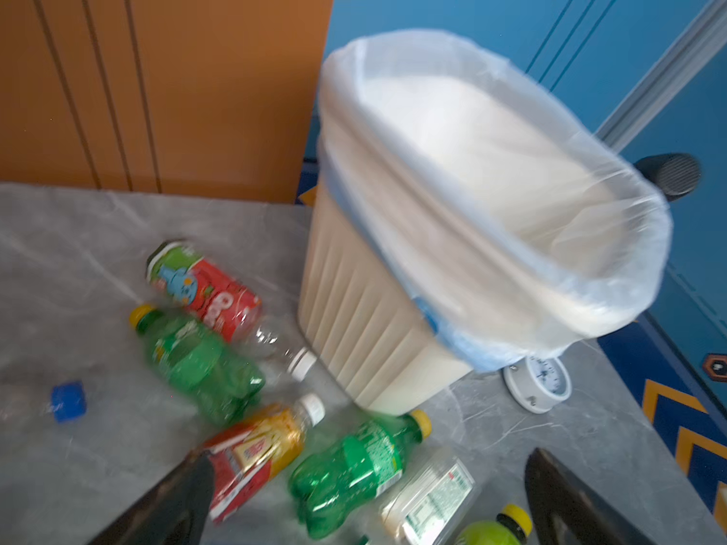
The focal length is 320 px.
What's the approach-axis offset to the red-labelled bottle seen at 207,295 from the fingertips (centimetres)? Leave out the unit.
24.8
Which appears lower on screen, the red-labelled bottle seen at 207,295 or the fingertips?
the fingertips
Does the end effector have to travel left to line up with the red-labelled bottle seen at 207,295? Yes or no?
yes
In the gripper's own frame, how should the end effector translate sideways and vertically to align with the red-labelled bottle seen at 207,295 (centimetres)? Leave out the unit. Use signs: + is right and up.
(-17.1, -8.0)
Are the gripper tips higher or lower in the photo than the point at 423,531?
higher
